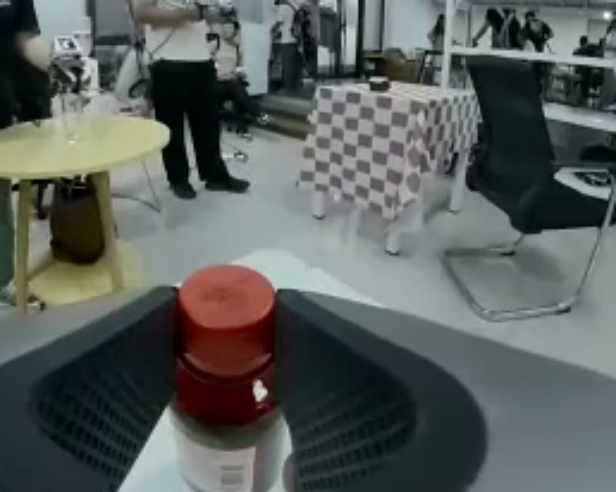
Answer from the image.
Operator: Estimate the camera's range to the yellow round table located at column 60, row 149. Answer in meters. Digits only.
Robot: 0.76
Operator: How much distance separates the camera from point column 161, row 263 in meters? Digits only.
Robot: 1.65
